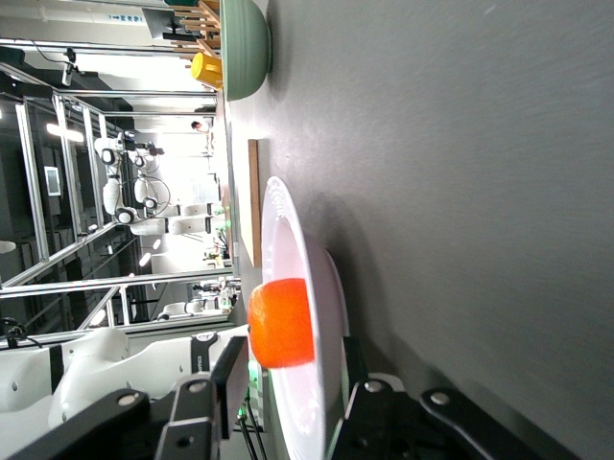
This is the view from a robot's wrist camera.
Between point column 139, row 437 and point column 440, row 55, which is nearer the lens? Point column 139, row 437
From where the camera sits, does point column 300, row 202 lie nearer than point column 552, row 222? Reply YES or NO. NO
What's the camera depth reading for point column 442, row 30? Roughly is fine. 13 centimeters
So is point column 469, row 69 further from the camera than 4.9 centimeters, would you say? Reply YES or NO. YES
What's the range from the camera to point column 328, row 400? Roughly is fine. 18 centimeters
